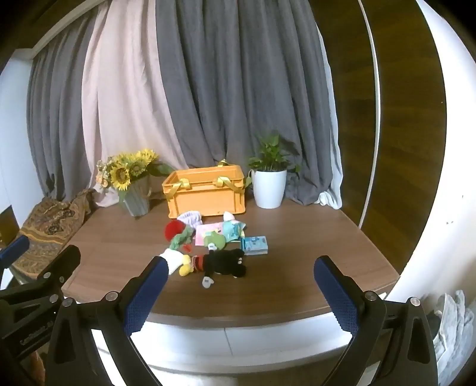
Give the depth of the orange basket relative to the camera. I need it in meters.

0.634 meters

Does the orange basket surpass 0.17 meters in width? True or false?

true

teleop here, will the white plant pot @ x=268, y=184 fit between the pads at 0.07 meters open? True or false?

false

